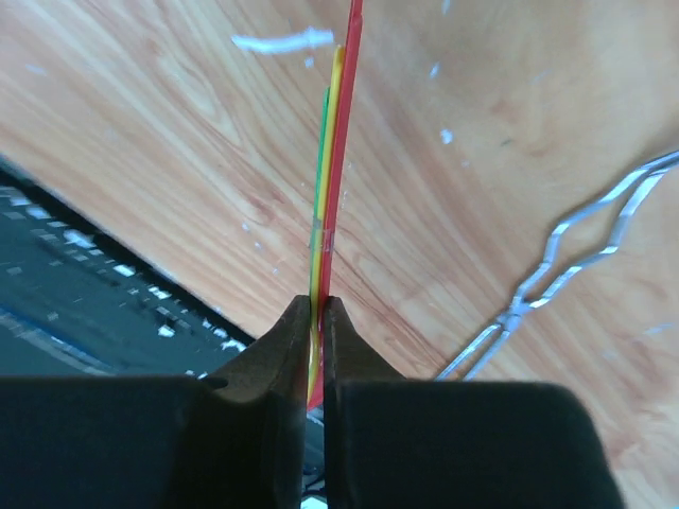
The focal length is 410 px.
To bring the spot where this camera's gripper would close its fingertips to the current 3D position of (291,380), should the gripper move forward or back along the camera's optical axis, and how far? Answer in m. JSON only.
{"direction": "back", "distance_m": 0.072}

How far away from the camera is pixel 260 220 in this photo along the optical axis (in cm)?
18.1

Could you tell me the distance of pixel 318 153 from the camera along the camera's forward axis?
162 millimetres

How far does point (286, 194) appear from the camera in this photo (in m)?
0.175

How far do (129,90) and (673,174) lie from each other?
229 millimetres

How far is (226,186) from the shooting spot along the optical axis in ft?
0.560

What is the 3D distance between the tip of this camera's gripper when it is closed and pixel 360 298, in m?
0.066

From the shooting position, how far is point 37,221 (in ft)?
0.570

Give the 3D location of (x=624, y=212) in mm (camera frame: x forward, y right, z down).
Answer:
(193, 136, -18)

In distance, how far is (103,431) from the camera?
3.1 cm

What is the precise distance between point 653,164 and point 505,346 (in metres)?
0.120

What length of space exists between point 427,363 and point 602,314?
0.339ft

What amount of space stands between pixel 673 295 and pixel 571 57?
0.526 feet

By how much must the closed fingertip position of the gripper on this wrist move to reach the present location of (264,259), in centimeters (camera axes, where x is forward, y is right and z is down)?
(4.5, -2.7, -1.6)

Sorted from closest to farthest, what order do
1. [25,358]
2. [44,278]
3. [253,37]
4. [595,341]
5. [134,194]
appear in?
1. [253,37]
2. [134,194]
3. [44,278]
4. [25,358]
5. [595,341]

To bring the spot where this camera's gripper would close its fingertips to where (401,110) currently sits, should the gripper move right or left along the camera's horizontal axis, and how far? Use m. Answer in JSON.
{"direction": "right", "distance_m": 0.031}

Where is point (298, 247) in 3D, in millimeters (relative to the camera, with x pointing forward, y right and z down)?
(191, -17, -2)

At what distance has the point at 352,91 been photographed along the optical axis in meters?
0.152

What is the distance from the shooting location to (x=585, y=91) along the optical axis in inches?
6.25

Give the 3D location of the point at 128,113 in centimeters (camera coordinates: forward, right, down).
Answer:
(15.1, -7.7, -5.1)

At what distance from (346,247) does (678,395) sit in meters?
0.275

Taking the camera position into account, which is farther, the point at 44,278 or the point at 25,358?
the point at 25,358

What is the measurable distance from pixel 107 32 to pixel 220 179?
0.062 metres

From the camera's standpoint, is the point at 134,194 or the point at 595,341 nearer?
the point at 134,194

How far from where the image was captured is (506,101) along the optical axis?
6.25 inches

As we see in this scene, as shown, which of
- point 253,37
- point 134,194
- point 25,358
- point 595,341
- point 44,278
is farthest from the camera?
point 595,341

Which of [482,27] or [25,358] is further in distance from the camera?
[25,358]
